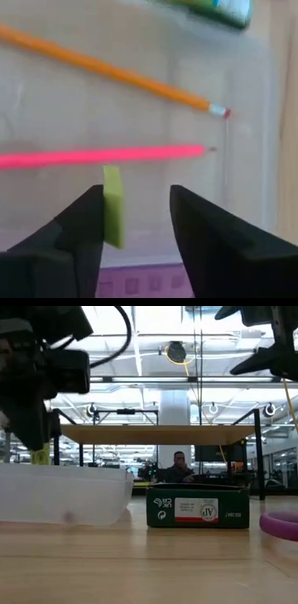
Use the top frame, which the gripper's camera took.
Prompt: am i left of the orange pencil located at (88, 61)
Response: Nope

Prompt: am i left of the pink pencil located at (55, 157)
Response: Nope

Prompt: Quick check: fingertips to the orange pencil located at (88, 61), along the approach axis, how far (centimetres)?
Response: ~6.7 cm

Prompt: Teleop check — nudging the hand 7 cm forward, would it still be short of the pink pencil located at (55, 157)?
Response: Nope

